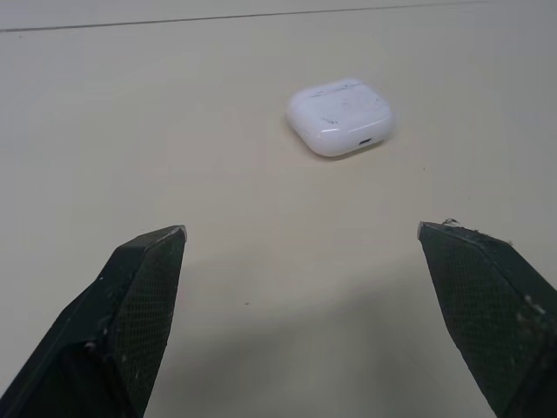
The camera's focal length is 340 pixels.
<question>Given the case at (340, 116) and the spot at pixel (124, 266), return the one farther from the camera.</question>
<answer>The case at (340, 116)</answer>
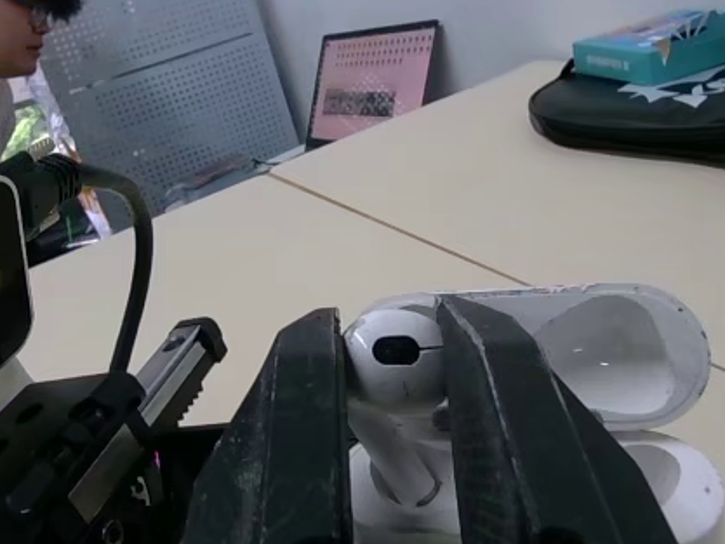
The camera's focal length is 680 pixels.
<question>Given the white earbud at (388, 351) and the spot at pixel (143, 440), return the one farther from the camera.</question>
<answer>The spot at pixel (143, 440)</answer>
